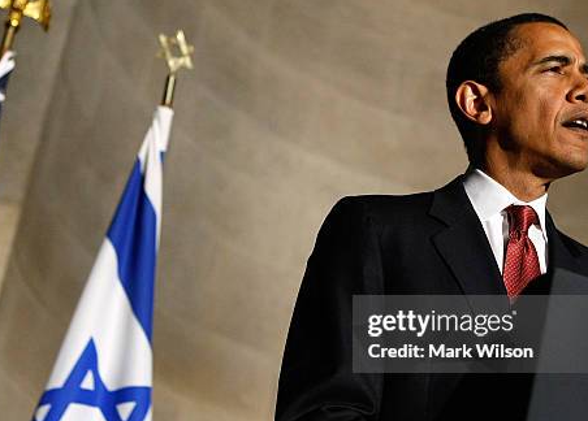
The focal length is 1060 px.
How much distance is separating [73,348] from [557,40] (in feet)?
9.39

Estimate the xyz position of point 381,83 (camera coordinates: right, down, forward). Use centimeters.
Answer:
(58, -84, 702)

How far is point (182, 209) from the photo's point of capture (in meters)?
6.35

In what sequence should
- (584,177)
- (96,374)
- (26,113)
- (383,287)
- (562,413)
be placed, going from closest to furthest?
1. (562,413)
2. (383,287)
3. (96,374)
4. (26,113)
5. (584,177)

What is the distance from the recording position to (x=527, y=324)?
1178 millimetres

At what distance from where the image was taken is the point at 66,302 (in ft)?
18.7

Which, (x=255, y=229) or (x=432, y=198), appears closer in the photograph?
(x=432, y=198)

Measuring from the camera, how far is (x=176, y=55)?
648 cm

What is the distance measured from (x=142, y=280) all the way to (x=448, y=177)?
10.1ft

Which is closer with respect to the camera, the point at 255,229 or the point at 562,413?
the point at 562,413

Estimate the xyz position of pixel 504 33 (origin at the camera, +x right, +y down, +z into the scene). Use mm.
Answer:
(341, -288, 1731)

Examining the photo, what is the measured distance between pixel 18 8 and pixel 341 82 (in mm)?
2686

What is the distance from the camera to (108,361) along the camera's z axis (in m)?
4.13

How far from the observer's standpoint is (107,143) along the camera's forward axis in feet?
19.7

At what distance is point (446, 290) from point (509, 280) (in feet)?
0.37

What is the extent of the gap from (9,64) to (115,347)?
1367mm

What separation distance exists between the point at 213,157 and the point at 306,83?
0.84m

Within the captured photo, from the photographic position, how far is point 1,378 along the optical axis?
18.0ft

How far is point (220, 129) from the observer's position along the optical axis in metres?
6.48

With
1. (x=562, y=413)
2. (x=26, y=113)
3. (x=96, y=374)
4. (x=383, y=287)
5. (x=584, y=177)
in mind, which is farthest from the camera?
(x=584, y=177)

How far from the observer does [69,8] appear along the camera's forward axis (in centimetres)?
583

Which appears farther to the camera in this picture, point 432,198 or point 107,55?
point 107,55

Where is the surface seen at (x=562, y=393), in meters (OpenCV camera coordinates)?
(0.24, 0.16, 0.94)
